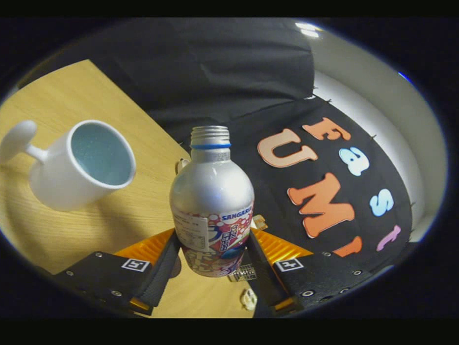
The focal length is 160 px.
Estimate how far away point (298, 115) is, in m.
0.92
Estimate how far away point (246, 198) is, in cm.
10.8
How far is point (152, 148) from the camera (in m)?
0.40
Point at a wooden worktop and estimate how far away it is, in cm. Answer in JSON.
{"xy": [87, 227], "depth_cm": 12.5}
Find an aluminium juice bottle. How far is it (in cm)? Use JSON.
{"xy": [212, 197], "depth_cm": 9.8}
